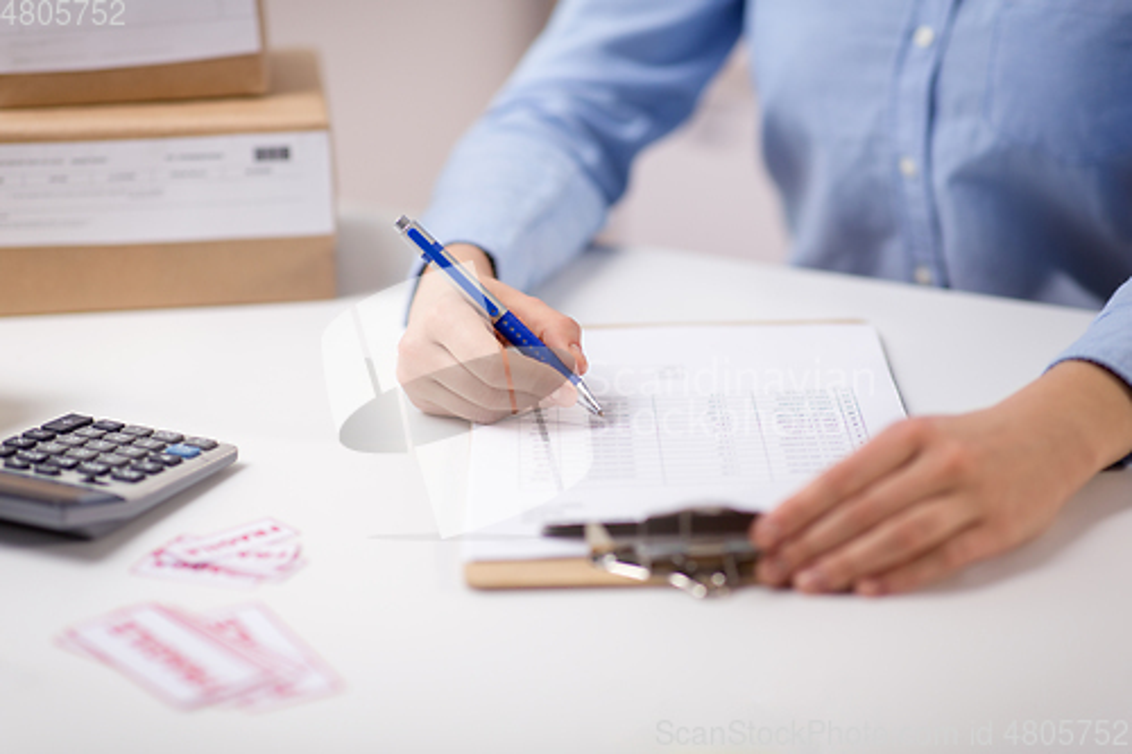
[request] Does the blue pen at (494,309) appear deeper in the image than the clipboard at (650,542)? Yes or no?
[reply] Yes
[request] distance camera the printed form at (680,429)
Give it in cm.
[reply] Looks like 71.5 centimeters.
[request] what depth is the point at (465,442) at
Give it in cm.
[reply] About 72.3 centimeters.
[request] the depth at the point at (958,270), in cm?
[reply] Estimated at 101.1 centimeters.
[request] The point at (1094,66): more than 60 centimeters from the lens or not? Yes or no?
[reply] Yes
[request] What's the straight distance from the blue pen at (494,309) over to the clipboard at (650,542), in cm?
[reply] My estimate is 16.7 centimeters.
